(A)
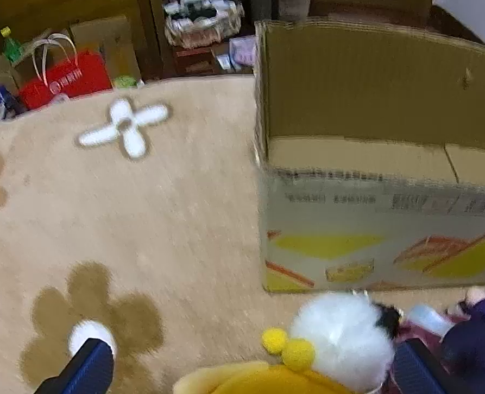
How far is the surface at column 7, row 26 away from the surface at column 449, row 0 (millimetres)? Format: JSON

{"estimate_mm": 2266}

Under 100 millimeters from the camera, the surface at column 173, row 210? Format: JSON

{"estimate": false}

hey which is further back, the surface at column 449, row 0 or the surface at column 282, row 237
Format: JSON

{"estimate": "surface at column 449, row 0"}

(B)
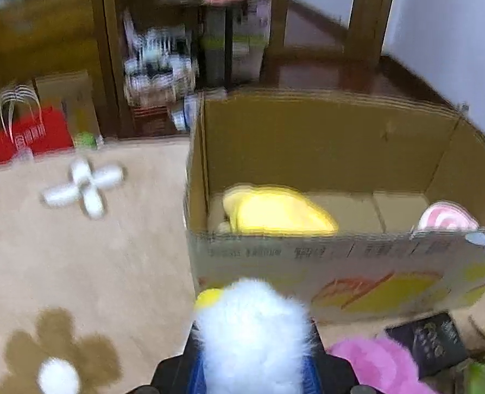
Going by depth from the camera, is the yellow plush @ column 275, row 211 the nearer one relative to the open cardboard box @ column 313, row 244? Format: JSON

{"estimate": false}

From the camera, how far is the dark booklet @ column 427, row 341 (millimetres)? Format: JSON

{"estimate_mm": 199}

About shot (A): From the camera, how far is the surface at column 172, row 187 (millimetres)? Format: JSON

{"estimate_mm": 262}

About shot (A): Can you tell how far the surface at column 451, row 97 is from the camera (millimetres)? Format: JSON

{"estimate_mm": 230}

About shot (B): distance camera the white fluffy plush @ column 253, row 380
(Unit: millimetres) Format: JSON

{"estimate_mm": 81}

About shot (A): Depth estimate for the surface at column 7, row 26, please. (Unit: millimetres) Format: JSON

{"estimate_mm": 1012}

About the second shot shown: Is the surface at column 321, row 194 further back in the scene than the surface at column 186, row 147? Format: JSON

{"estimate": false}

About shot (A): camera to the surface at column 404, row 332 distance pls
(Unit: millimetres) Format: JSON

{"estimate_mm": 150}

